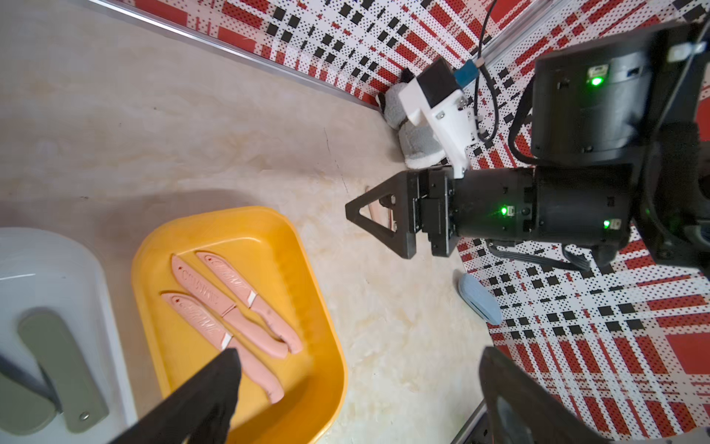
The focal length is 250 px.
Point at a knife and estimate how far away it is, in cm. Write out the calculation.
Pixel: (215, 262)
Opposite edges: (205, 251), (301, 349)
Apparent span = sqrt((301 - 205)^2 + (349 - 251)^2) = 137 px
True span ≈ 16.9 cm
Distance = focal length * true span / apparent span = 250 * 16.9 / 137 = 30.8 cm
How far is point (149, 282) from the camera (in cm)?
26.2
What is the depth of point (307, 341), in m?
0.336
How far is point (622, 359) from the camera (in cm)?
52.0
